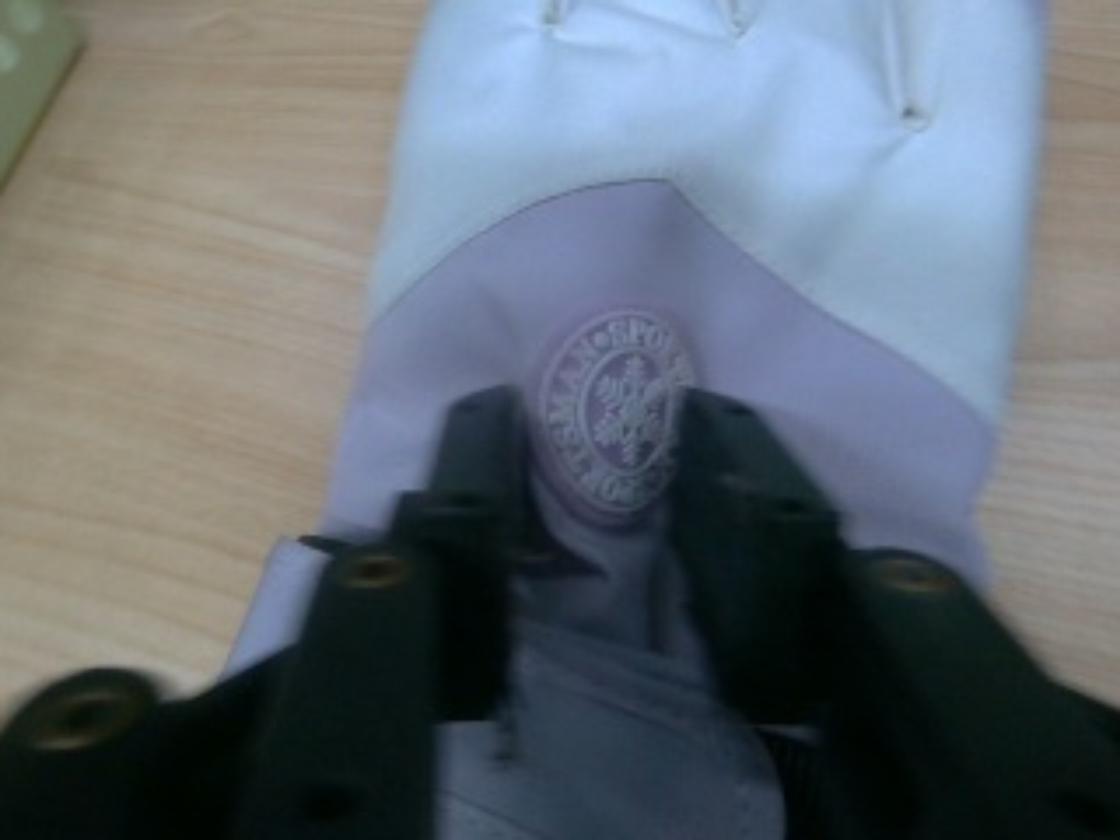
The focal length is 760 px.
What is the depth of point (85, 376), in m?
0.202
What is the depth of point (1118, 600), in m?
0.144
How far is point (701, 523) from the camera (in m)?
0.084
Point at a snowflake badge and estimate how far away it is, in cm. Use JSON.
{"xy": [621, 372], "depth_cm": 9.7}
